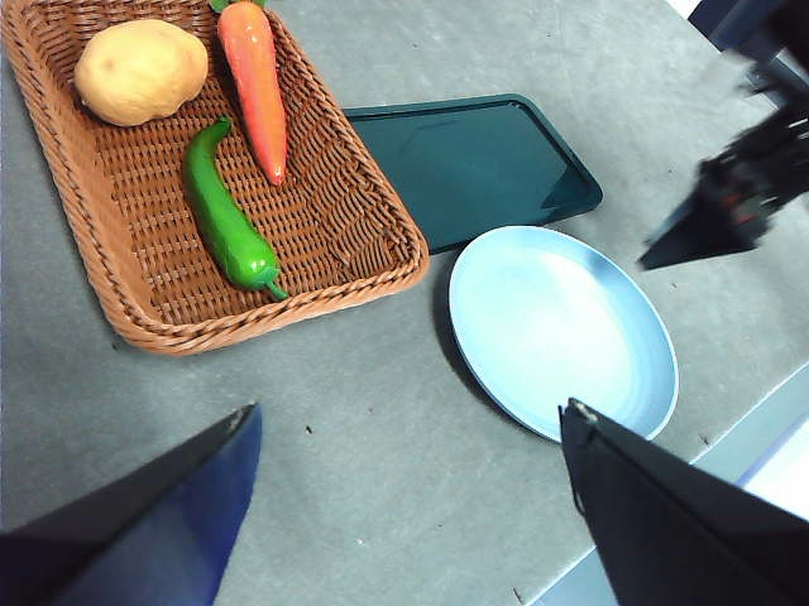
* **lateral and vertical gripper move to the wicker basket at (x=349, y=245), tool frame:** 4.7cm to the left / 3.4cm down
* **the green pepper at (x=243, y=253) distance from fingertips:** 26.0cm
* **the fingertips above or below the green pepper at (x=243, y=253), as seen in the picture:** below
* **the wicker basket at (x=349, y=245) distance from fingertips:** 30.1cm
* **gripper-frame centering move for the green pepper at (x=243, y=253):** 10.6cm to the left / 2.3cm down
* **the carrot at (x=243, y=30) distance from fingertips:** 40.2cm
